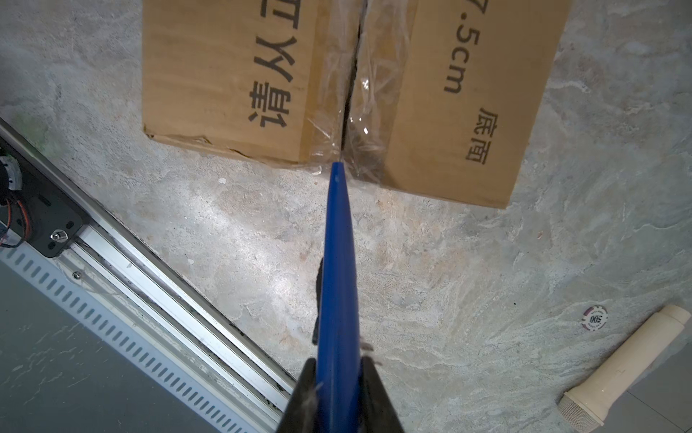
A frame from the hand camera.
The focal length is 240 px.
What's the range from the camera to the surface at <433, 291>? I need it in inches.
Approximately 14.1 inches.

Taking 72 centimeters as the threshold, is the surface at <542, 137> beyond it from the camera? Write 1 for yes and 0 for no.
0

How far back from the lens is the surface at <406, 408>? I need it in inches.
Approximately 15.6 inches.

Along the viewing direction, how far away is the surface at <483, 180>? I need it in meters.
Approximately 0.146 meters.

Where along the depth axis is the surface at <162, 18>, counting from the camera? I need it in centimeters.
Approximately 11.6 centimeters.

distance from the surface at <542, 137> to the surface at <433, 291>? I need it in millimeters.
Approximately 241 millimeters.

